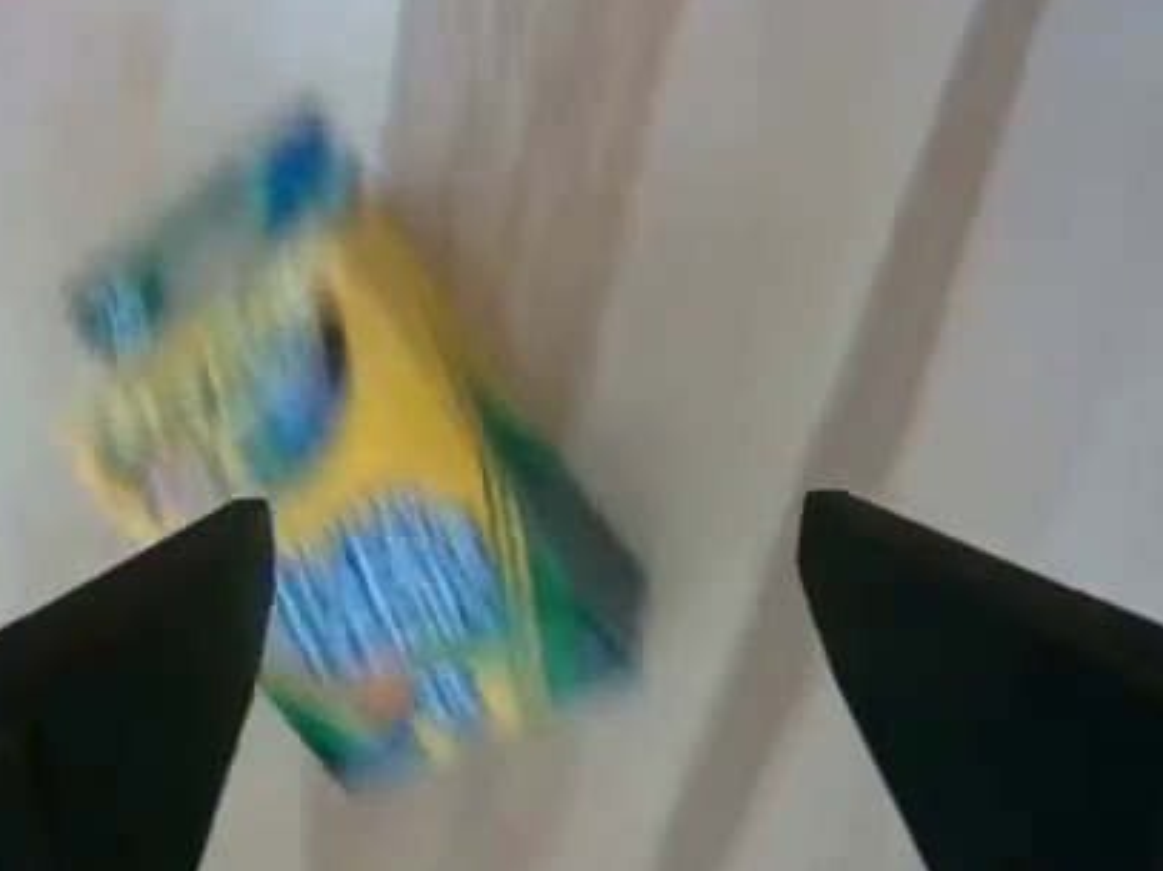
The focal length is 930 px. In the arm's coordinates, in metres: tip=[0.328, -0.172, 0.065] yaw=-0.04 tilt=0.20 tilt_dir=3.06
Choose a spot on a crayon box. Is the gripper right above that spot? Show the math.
Crayon box: at (352, 538)
Where the gripper would land: (574, 356)
Error right in the image ≈ -0.034 m
Error up in the image ≈ -0.024 m
Image right, in the arm's axes = (cos(yaw), sin(yaw)) = (cos(-0.04), sin(-0.04)) = (0.999, -0.040)
Image up, in the arm's axes = (-sin(yaw), cos(yaw)) = (0.040, 0.999)
Move = error right × image right + error up × image up = -0.034 × (0.999, -0.040) + (-0.024) × (0.040, 0.999) = (-0.035, -0.023) m
Goal = tip + move = (0.328, -0.172) + (-0.035, -0.023) = (0.293, -0.195) m
Distance to move = √((-0.035)² + (-0.023)²) = 0.042 m
Lined up (within 0.02 m)? 0.042 ≥ 0.02, so no
